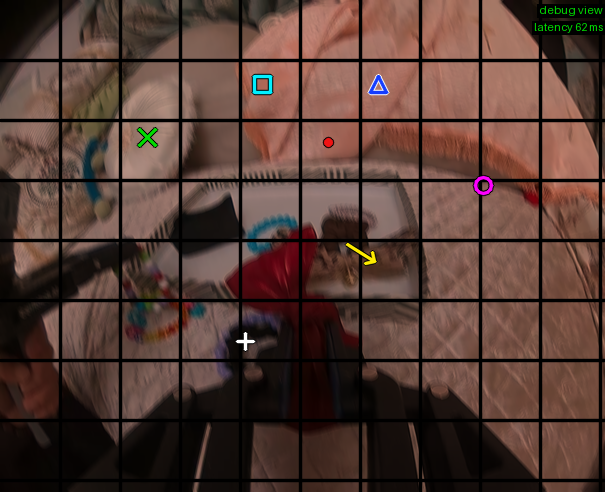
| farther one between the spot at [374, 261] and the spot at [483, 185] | The spot at [483, 185] |
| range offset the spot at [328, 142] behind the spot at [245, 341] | 9.3 inches |
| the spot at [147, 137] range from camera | 16.4 inches |
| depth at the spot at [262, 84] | 14.9 inches |
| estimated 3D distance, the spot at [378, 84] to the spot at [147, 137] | 21.1 inches |
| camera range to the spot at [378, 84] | 12.1 inches |
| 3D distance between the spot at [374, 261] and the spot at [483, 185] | 13.8 inches |
